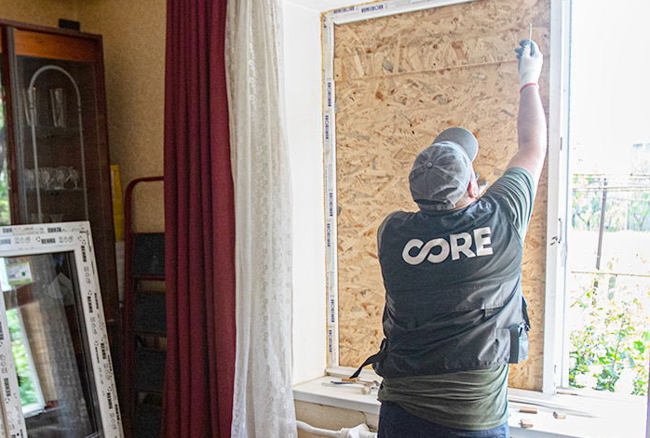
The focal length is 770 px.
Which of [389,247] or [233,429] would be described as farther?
[233,429]

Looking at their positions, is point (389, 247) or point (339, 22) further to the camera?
point (339, 22)

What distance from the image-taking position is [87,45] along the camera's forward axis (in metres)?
3.19

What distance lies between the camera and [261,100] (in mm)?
2807

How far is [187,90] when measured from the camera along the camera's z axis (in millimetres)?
2975

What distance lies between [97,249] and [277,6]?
1.21 m

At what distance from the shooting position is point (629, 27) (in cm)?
266

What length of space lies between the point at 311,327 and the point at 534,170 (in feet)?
3.55

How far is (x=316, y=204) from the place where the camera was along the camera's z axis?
3111 millimetres

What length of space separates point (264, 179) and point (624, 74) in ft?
3.82

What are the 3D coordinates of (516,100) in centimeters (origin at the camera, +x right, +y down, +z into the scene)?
(61, -37, 278)

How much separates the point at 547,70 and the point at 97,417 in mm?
1992

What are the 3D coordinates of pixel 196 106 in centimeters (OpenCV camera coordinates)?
(-50, -42, 296)

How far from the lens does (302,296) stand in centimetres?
301

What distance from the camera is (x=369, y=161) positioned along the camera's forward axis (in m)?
3.07

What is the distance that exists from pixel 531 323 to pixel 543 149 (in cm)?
65

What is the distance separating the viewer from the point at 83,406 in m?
2.81

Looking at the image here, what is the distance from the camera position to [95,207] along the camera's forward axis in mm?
3177

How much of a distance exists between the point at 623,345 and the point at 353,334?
3.16ft

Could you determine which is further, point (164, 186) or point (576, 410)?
point (164, 186)

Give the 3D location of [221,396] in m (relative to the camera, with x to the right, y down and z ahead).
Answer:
(-0.39, 0.68, 2.85)
